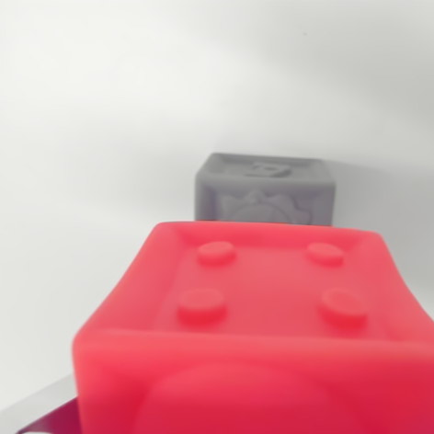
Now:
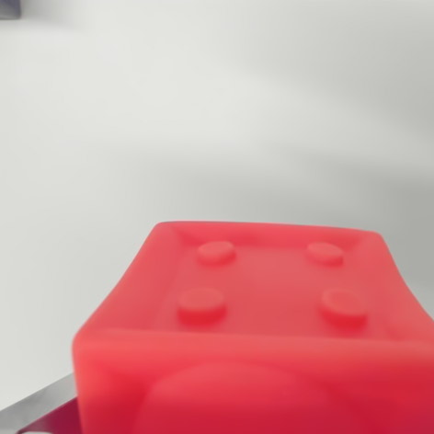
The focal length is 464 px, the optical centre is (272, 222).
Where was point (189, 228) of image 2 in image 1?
moved
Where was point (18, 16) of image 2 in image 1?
hidden
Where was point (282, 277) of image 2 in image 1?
moved
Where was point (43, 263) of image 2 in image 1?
out of view
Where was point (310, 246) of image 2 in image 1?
moved
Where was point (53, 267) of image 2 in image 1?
out of view
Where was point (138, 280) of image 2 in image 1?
on the gripper
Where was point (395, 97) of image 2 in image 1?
out of view
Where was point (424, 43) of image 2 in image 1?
out of view
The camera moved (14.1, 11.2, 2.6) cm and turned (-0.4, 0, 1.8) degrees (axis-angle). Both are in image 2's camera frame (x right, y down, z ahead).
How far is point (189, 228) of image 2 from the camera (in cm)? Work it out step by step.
Match in image 1: it moved, so can't triangulate
Estimated depth ≈ 8.7 cm
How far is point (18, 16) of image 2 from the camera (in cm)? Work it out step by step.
Match in image 1: hidden, so can't triangulate
Estimated depth ≈ 21.7 cm
